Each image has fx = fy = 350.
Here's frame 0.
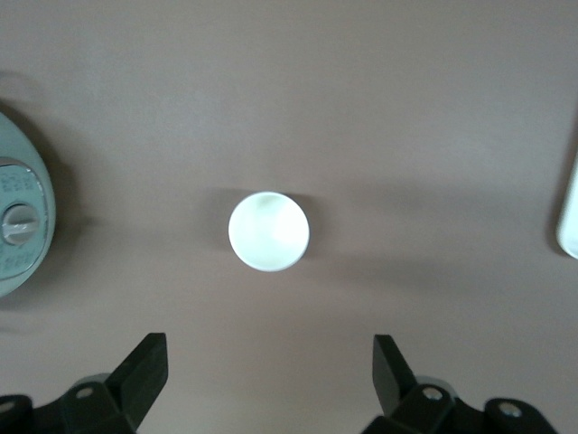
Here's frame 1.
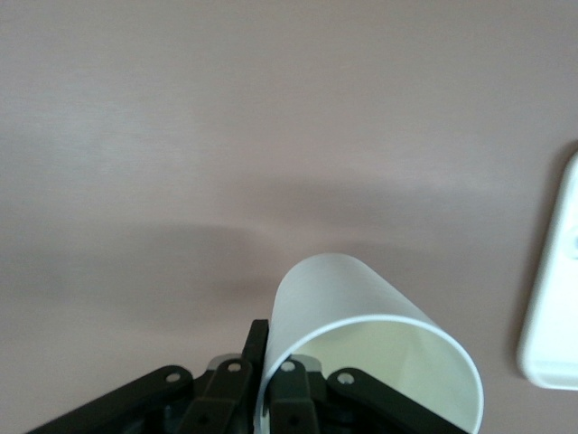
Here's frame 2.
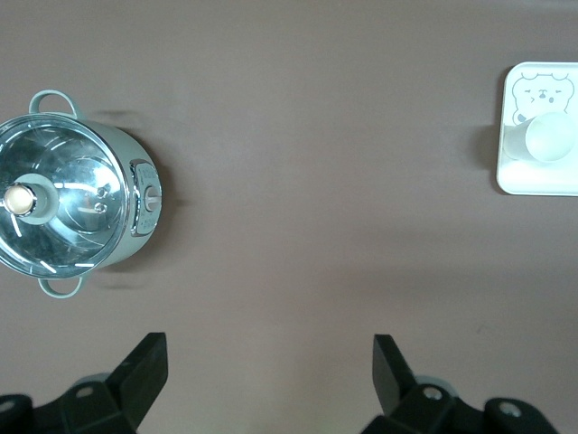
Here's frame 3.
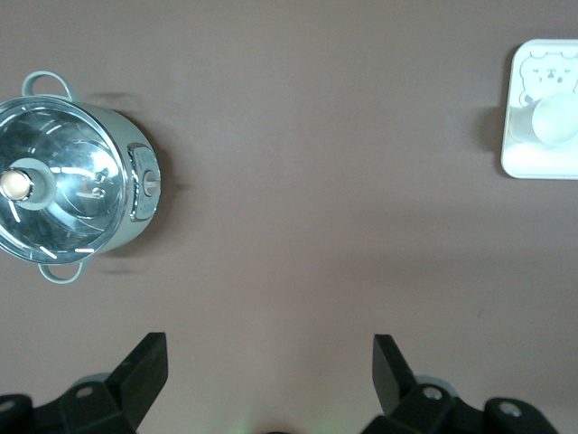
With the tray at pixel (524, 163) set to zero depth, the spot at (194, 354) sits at 9 cm.
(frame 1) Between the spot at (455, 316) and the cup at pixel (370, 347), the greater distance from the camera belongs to the spot at (455, 316).
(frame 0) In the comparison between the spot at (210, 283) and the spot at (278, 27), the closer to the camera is the spot at (278, 27).
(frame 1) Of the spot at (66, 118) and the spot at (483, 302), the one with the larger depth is the spot at (483, 302).
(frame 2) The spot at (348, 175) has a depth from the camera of 62 cm.
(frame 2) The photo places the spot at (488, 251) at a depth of 63 cm.
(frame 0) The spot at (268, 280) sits 44 cm from the camera.
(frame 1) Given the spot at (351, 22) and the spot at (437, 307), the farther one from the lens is the spot at (437, 307).
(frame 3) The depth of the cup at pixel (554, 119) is 51 cm.
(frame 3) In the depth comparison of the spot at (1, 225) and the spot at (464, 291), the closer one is the spot at (1, 225).
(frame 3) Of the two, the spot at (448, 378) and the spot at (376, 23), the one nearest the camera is the spot at (376, 23).
